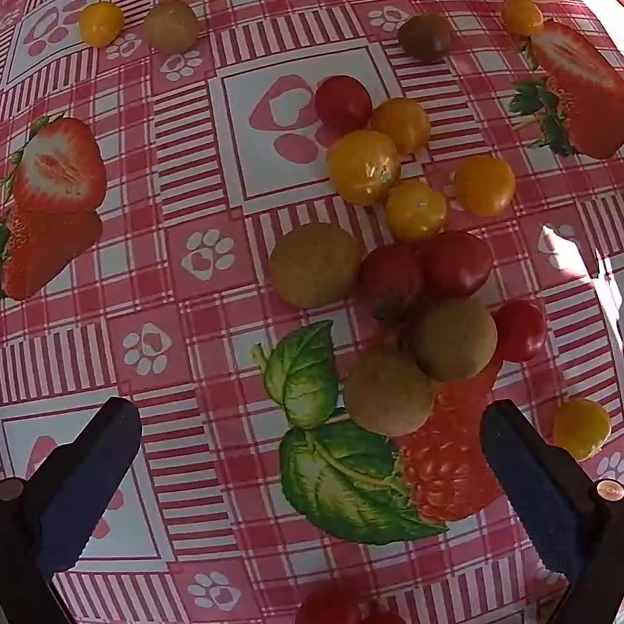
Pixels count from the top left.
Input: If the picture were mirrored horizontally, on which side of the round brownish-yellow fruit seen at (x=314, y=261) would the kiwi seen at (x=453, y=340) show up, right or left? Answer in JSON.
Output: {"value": "left"}
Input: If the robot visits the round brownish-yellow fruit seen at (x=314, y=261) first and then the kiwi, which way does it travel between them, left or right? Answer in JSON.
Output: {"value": "right"}
